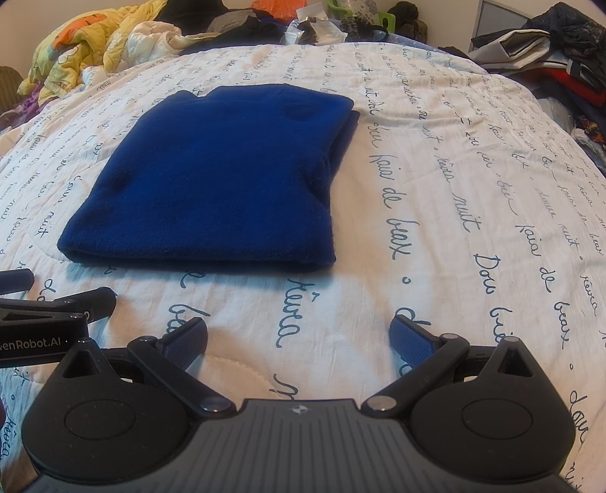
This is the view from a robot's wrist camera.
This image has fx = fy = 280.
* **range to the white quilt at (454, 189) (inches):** 8.8
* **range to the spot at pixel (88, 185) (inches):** 9.2
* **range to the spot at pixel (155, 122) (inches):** 9.4
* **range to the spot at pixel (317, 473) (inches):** 1.5
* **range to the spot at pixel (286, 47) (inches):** 22.2
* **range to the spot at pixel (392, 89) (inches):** 14.8
